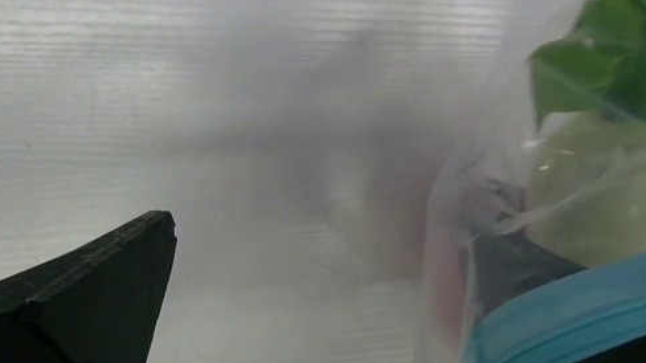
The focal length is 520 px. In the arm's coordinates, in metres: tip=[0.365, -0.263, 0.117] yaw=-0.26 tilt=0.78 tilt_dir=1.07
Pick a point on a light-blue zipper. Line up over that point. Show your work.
Light-blue zipper: at (576, 317)
Spot straight below the gripper: (274, 171)
Gap right in the image ≈ 0.026 m
Gap up in the image ≈ 0.002 m
Image right, in the arm's axes = (cos(yaw), sin(yaw)) = (cos(-0.26), sin(-0.26)) = (0.966, -0.257)
Image up, in the arm's axes = (-sin(yaw), cos(yaw)) = (0.257, 0.966)
Move = gap right × image right + gap up × image up = 0.026 × (0.966, -0.257) + 0.002 × (0.257, 0.966) = (0.026, -0.005) m
Target = tip + move = (0.365, -0.263) + (0.026, -0.005) = (0.391, -0.268) m
Length of the move = √(0.026² + (-0.005)²) = 0.026 m
Lined up before moving (within 0.02 m)? 0.026 ≥ 0.02, so no
